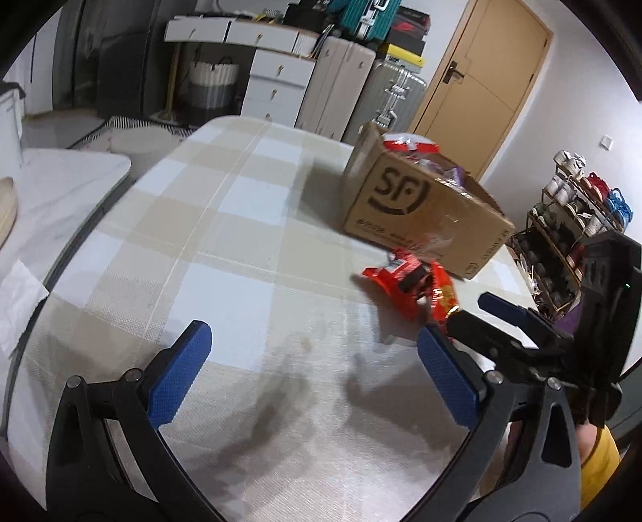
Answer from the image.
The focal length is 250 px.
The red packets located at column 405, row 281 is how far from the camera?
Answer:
213 millimeters from the camera.
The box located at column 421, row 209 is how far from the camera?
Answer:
240 millimeters from the camera.
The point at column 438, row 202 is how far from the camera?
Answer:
230 millimeters from the camera.
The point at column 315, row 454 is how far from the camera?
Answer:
129 millimeters from the camera.
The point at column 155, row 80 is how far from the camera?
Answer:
1135 millimeters from the camera.
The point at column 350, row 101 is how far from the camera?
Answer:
1245 millimeters from the camera.
